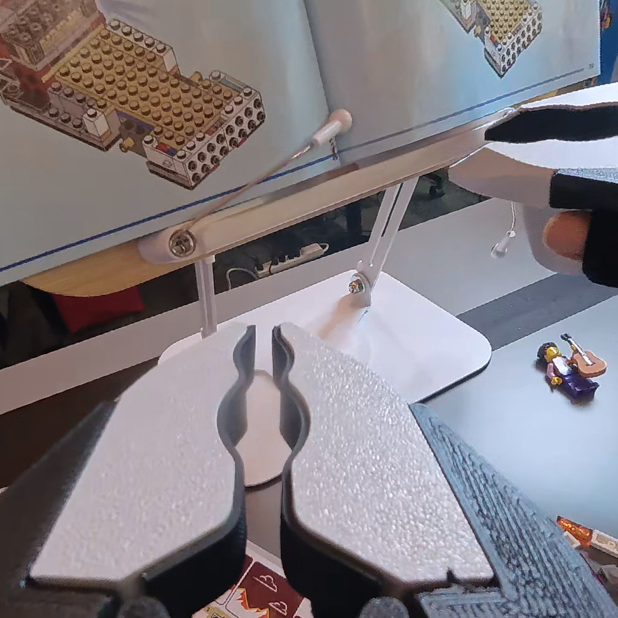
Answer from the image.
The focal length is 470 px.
the spot at pixel (x=222, y=84) distance to camera: 7.6 inches
the spot at pixel (x=90, y=275) vs the spot at pixel (x=385, y=269) farther: The spot at pixel (x=385, y=269)
the spot at pixel (x=25, y=478) camera depth: 2.8 inches
d(the spot at pixel (x=311, y=23), the spot at pixel (x=385, y=269)): 10.8 inches
the spot at pixel (x=311, y=23) depth beyond the spot at pixel (x=83, y=445): 5.5 inches
the spot at pixel (x=306, y=466)–the spot at pixel (x=222, y=84) distance: 6.5 inches
the spot at pixel (x=306, y=466) observed depth: 3.1 inches
